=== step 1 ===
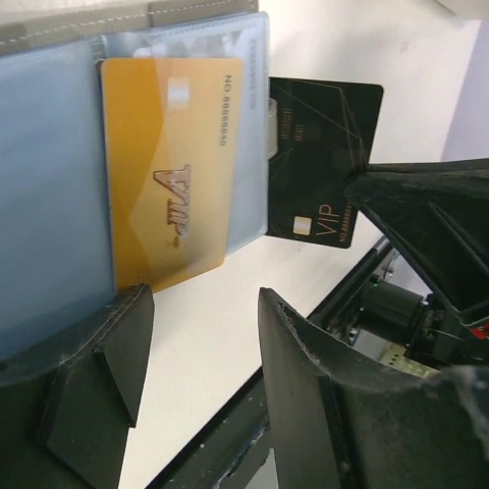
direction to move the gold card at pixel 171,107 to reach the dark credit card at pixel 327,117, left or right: right
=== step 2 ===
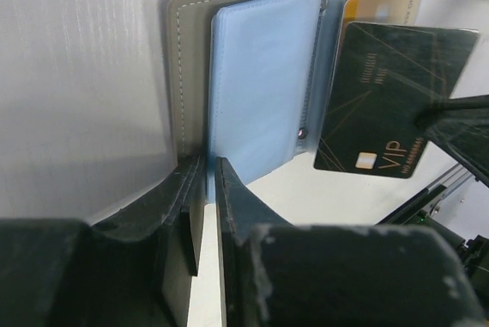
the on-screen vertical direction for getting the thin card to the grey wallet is up
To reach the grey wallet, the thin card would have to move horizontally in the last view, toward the left.
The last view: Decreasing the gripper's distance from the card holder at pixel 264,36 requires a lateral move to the right.
